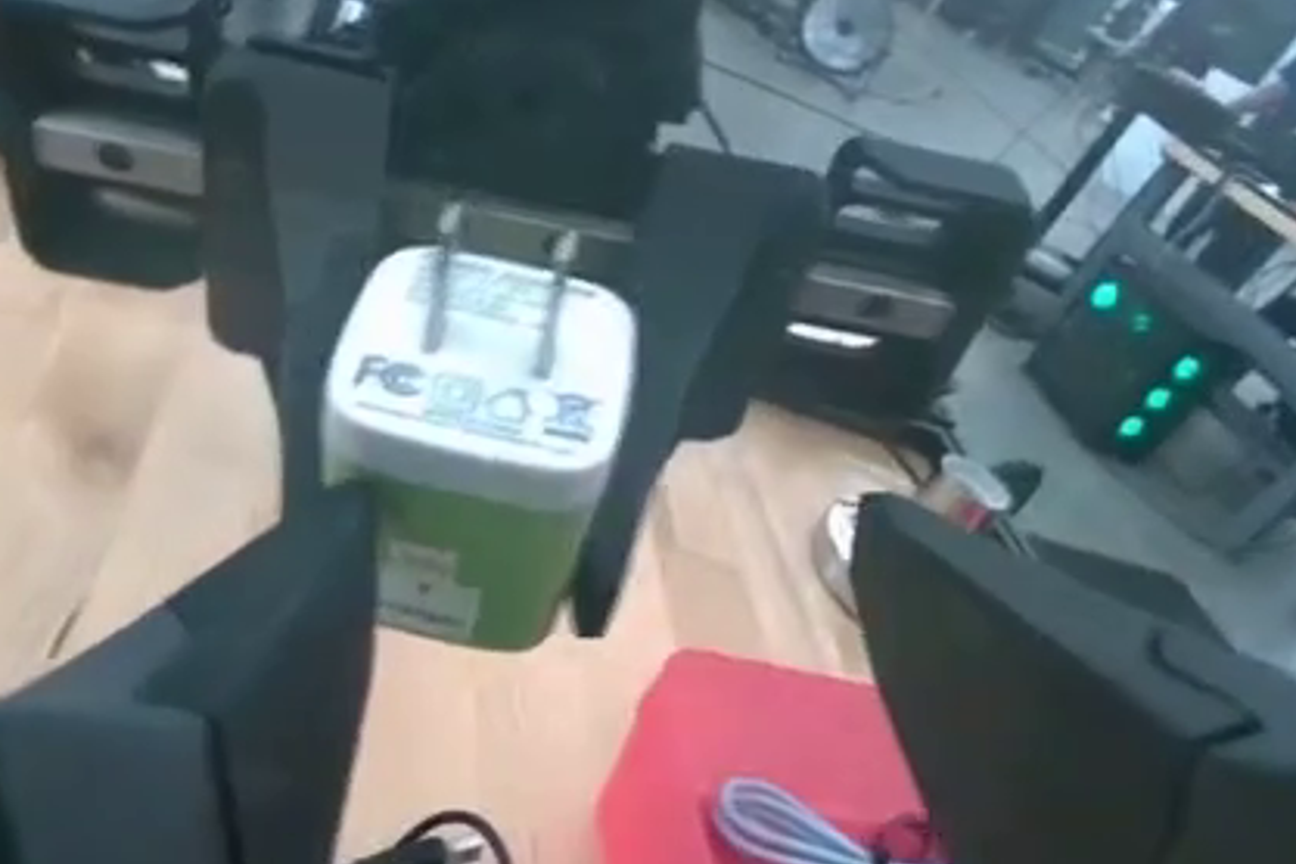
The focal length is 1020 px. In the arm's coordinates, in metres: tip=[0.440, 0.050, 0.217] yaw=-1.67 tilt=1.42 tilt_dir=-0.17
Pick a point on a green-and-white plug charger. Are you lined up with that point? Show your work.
Green-and-white plug charger: at (477, 383)
Going straight down, the gripper lands: below the picture
Gap right in the picture ≈ -0.023 m
Gap up in the picture ≈ 0.013 m
Picture right, in the arm's axes = (cos(yaw), sin(yaw)) = (cos(-1.67), sin(-1.67)) = (-0.099, -0.995)
Picture up, in the arm's axes = (-sin(yaw), cos(yaw)) = (0.995, -0.099)
Move = gap right × picture right + gap up × picture up = -0.023 × (-0.099, -0.995) + 0.013 × (0.995, -0.099) = (0.015, 0.022) m
Goal = tip + move = (0.440, 0.050) + (0.015, 0.022) = (0.455, 0.072) m
Distance to move = √(0.015² + 0.022²) = 0.027 m
Lined up (within 0.02 m)? 0.027 ≥ 0.02, so no
